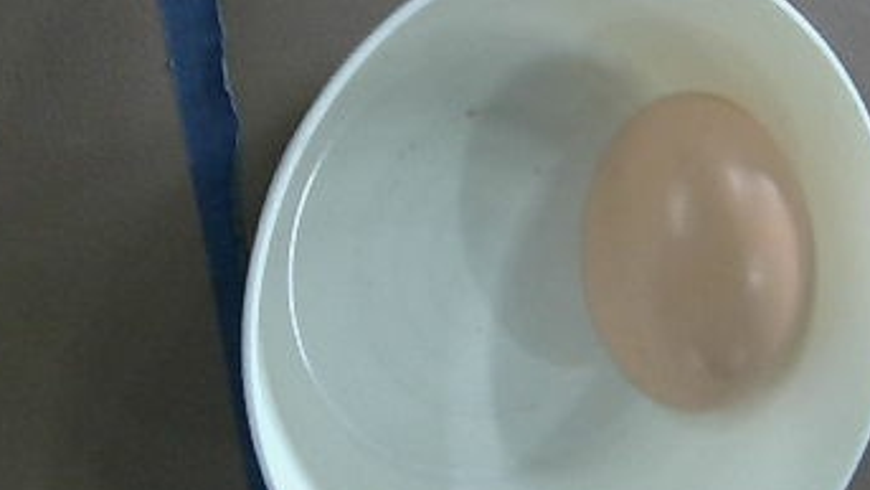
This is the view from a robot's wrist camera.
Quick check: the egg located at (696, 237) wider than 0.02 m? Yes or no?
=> Yes.
